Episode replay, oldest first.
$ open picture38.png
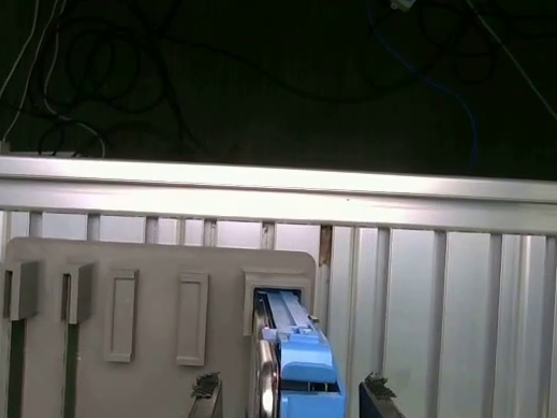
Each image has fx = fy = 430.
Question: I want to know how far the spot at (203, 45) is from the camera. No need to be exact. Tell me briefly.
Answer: About 44 inches.

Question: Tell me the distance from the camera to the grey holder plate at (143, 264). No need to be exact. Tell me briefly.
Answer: The depth is 11 inches.

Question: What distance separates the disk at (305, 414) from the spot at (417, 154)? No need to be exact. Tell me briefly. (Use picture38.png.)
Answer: My estimate is 44 inches.

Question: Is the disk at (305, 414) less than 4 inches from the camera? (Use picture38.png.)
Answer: no

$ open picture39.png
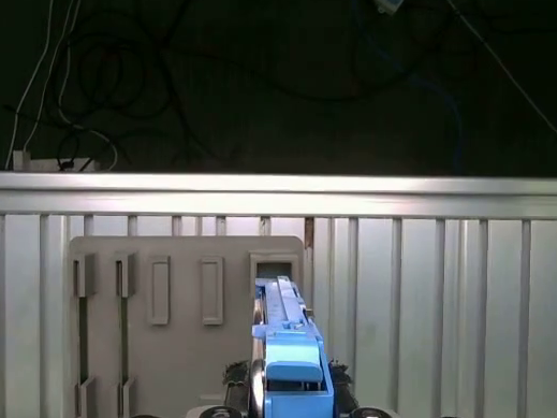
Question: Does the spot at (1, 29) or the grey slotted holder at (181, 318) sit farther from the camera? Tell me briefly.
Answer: Farther: the spot at (1, 29)

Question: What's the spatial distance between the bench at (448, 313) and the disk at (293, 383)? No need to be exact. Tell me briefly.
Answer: approx 12 inches

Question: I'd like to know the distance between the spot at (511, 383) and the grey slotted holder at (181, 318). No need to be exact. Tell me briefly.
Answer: Best guess: 12 inches.

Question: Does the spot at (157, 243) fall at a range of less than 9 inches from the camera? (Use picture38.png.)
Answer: no

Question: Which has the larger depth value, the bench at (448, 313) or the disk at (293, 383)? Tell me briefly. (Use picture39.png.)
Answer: The bench is more distant.

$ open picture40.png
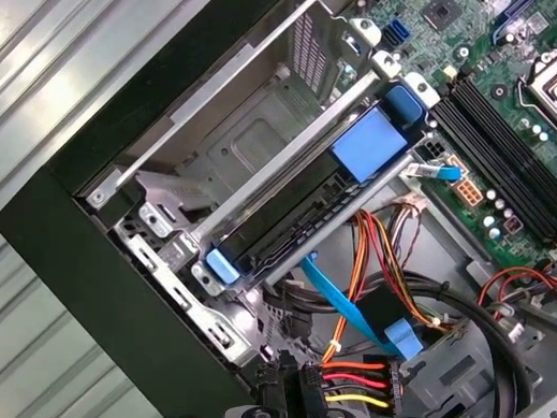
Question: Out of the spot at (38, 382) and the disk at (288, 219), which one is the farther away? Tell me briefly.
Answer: My answer is the spot at (38, 382).

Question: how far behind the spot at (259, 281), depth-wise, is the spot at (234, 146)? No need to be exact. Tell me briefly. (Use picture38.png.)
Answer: The spot at (234, 146) is 34 inches farther back.

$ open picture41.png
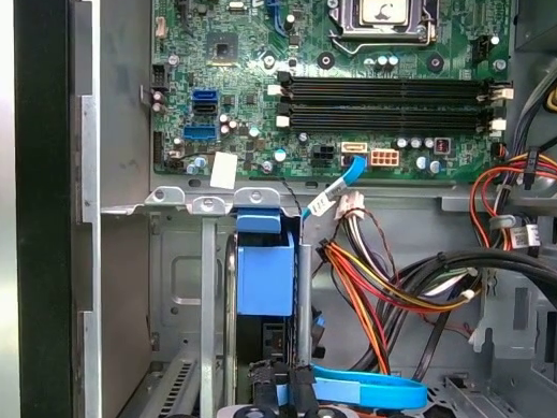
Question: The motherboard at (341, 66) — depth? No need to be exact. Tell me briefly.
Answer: 12 inches.

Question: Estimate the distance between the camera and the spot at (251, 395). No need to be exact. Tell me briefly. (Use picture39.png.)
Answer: 5 inches, roughly.

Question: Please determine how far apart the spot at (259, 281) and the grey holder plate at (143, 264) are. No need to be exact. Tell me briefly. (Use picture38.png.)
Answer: Somewhere around 3 inches.

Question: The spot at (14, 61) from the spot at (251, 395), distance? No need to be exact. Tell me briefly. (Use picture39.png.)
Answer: I'd say 55 inches.

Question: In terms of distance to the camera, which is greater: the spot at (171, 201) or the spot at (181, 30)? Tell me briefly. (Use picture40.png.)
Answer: Probably the spot at (171, 201).

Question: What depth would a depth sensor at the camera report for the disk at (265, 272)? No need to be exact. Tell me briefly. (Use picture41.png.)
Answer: Approximately 6 inches.

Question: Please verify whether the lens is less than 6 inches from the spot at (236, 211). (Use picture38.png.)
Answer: no

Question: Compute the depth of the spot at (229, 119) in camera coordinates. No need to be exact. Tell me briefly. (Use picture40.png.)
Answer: 13 inches or so.

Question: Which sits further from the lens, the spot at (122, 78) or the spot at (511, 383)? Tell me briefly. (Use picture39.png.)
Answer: The spot at (122, 78) is more distant.

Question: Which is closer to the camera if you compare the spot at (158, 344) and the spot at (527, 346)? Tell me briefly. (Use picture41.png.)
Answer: The spot at (527, 346) is in front.

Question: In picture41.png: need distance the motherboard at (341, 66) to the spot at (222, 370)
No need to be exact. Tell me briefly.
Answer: Best guess: 9 inches.

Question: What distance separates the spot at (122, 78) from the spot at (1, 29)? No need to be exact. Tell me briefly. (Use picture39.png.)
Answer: Roughly 15 inches in a straight line.

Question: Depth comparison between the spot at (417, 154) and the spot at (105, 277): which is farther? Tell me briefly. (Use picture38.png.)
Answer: It would be the spot at (417, 154).

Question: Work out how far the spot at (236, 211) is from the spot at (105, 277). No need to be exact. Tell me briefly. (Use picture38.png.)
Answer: The distance is about 4 inches.

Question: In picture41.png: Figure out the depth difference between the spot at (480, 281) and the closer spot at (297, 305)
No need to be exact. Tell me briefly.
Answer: That's about 4 inches.

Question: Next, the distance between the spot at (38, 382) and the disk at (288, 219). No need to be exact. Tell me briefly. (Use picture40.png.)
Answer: Around 12 inches.

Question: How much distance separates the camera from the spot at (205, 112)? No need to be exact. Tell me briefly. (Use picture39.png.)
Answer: 48 inches, roughly.

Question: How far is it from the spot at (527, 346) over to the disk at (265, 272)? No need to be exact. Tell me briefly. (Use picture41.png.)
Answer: Best guess: 8 inches.

